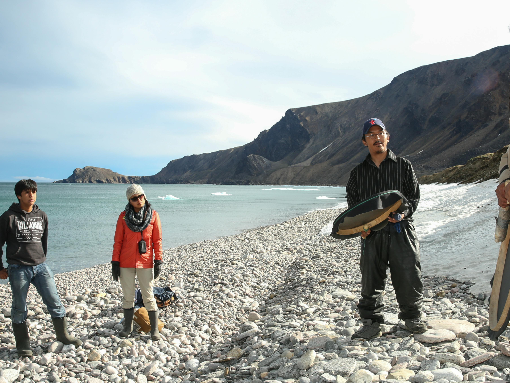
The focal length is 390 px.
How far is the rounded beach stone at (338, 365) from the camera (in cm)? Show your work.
Edges: (323, 367), (356, 367)
True span ≈ 30.3 cm
Span in the image = 356 − 323 = 33 px
Depth = focal length × true span / span in the image = 390 × 30.3 / 33 = 358.1 cm
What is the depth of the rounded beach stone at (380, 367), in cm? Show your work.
Edges: (368, 368), (390, 364)
True span ≈ 20.0 cm
Span in the image = √((390 − 368)² + (368 − 364)²) = 22 px
Depth = focal length × true span / span in the image = 390 × 20.0 / 22 = 354.5 cm
